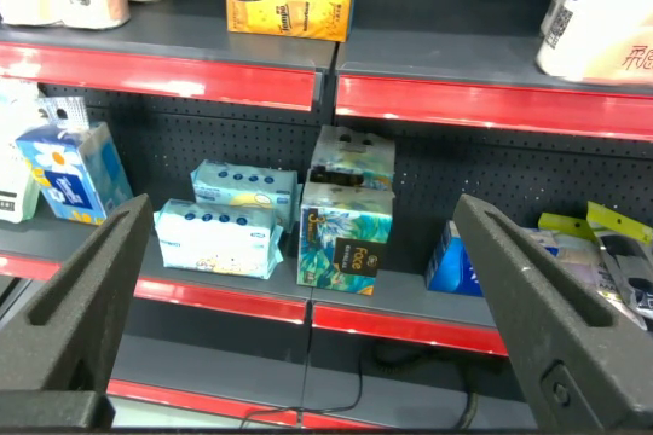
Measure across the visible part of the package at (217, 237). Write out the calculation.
Physical span ~ 11.9 cm
Opposite edges: (214, 272), (221, 206)
Apparent span = sqrt((221 - 214)**2 + (272 - 206)**2) = 66 px
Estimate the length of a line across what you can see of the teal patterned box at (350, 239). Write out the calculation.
Physical span ~ 12.9 cm
Opposite edges: (300, 233), (384, 243)
Apparent span = sqrt((384 - 300)**2 + (243 - 233)**2) = 85 px
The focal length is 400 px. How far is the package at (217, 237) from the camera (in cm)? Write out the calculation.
Distance = focal length * physical span / apparent span = 400 * 11.9 / 66 = 72.1 cm
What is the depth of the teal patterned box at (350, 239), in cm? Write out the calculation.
Distance = focal length * physical span / apparent span = 400 * 12.9 / 85 = 60.7 cm
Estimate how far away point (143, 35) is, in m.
0.47
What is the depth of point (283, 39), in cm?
47.1
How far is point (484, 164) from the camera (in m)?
0.79
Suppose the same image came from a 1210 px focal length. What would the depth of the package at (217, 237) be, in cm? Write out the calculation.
Distance = focal length * physical span / apparent span = 1210 * 11.9 / 66 = 218.2 cm
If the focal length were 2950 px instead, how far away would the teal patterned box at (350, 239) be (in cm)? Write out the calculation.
Distance = focal length * physical span / apparent span = 2950 * 12.9 / 85 = 447.7 cm
